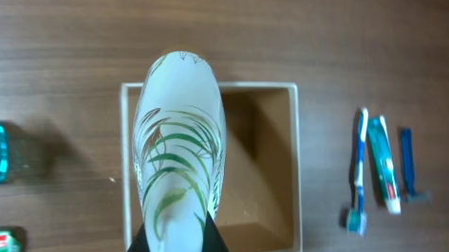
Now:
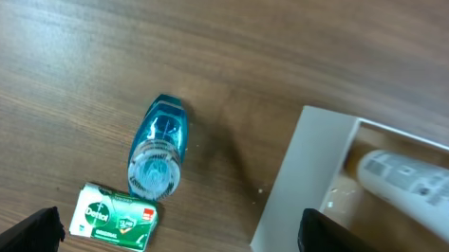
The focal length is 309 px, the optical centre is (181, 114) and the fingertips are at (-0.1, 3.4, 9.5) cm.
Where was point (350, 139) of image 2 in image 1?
[125, 104]
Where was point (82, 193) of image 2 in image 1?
out of view
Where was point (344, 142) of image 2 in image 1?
[121, 109]
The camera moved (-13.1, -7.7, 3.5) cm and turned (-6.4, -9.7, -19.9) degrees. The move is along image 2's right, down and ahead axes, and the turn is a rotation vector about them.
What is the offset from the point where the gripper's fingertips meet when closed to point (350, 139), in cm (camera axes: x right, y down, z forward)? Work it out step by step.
Match in image 1: (125, 104)
Lens distortion: small
Corrected for the turn = (125, 104) rotated by (6.4, 9.7, 19.9) degrees = (189, 61)
Shift in x = 189 − 350 = -161 px
Pixels from centre = 189 − 181 = 8 px
Depth = (focal length × move right − pixels from centre × move ahead) ÷ shift = (309 × (-13.1) − 8 × 3.5) ÷ (-161) = (-4047.9 − 28) ÷ (-161) = -4075.9 ÷ (-161) = 25.3 cm
Right of the camera ≈ 14.0 cm
Down from the camera ≈ 2.1 cm
Offset = (right, down, depth) − fingertips = (14.0, 2.1, 25.3) − (-0.1, 3.4, 9.5) = (14.1, -1.3, 15.8) cm
Is that point where the fingertips would close? no
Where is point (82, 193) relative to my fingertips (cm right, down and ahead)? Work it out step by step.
Match in image 1: out of view, so can't triangulate
Depth ≈ 33.6 cm
Right of the camera ≈ -10.9 cm
Down from the camera ≈ 8.7 cm
Offset = (right, down, depth) − fingertips = (-10.9, 8.7, 33.6) − (-0.1, 3.4, 9.5) = (-10.8, 5.3, 24.1) cm
Is that point where the fingertips would close? no
